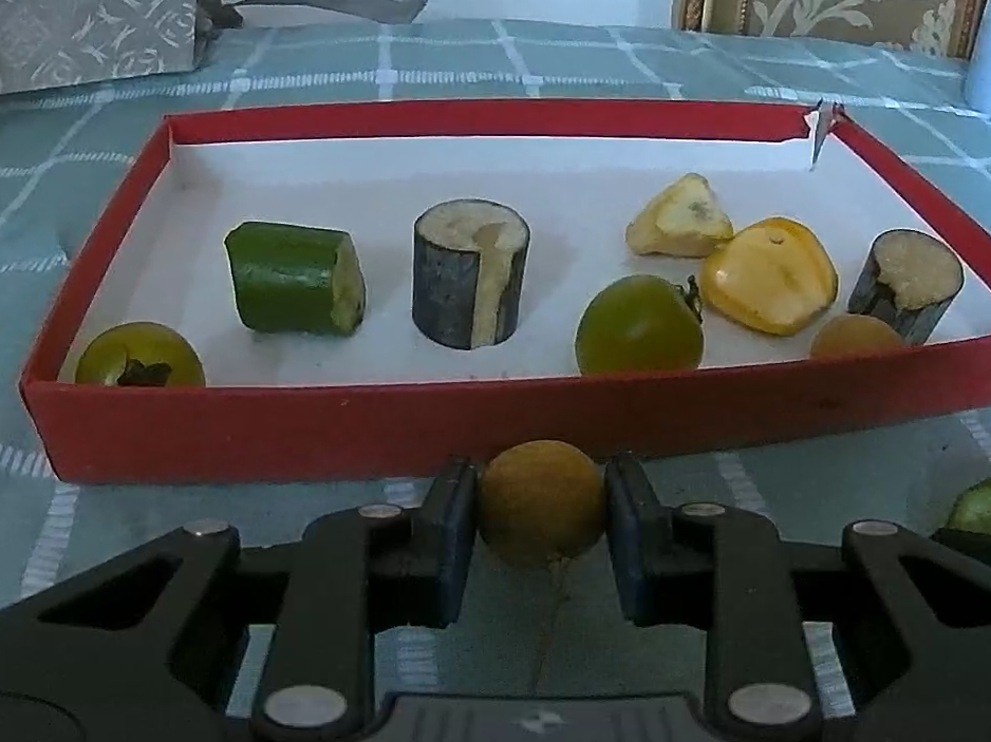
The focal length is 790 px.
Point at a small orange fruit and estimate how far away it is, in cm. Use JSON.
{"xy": [543, 503], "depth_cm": 13.6}
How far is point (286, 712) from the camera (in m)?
0.059
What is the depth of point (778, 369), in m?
0.197
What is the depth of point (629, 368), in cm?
21.5
